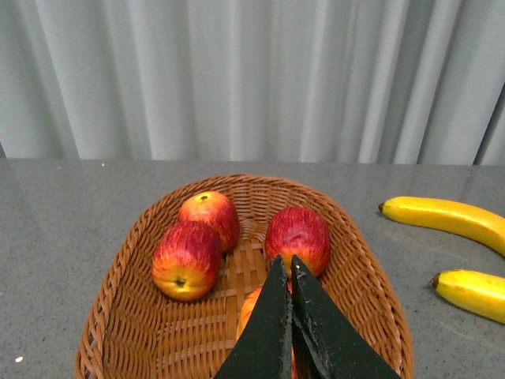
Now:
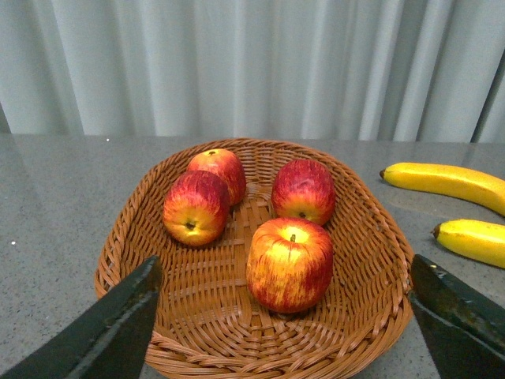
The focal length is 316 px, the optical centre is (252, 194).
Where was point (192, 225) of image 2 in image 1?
[182, 282]
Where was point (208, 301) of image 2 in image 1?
[197, 369]
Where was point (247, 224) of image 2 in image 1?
[240, 271]
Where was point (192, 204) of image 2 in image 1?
[181, 263]
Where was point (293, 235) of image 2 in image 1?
hidden
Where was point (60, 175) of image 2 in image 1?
[53, 209]
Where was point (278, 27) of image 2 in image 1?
[274, 51]
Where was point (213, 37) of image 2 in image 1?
[208, 62]
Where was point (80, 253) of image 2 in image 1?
[69, 305]
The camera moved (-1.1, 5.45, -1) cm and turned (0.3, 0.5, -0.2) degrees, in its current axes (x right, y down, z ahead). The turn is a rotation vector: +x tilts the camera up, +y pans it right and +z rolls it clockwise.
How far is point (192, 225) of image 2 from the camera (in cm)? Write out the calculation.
Match in image 1: (182, 282)
Lens distortion: small
Without the rotation = (182, 282) rotated by (-0.3, -0.5, 0.2) degrees = (179, 284)
Shift in y = 284 − 225 = 59 px
Pixels from centre = 284 − 194 = 90 px
Depth = (focal length × move down − pixels from centre × move ahead) ÷ shift = (316 × 5.45 − 90 × (-1)) ÷ 59 = (1722.2 − (-90)) ÷ 59 = 1812.2 ÷ 59 = 30.7 cm
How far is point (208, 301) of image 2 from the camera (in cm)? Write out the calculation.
Match in image 1: (197, 369)
Lens distortion: small
Without the rotation = (197, 369) rotated by (-0.3, -0.5, 0.2) degrees = (193, 371)
Shift in y = 371 − 301 = 70 px
Pixels from centre = 371 − 194 = 177 px
Depth = (focal length × move down − pixels from centre × move ahead) ÷ shift = (316 × 5.45 − 177 × (-1)) ÷ 70 = (1722.2 − (-177)) ÷ 70 = 1899.2 ÷ 70 = 27.1 cm
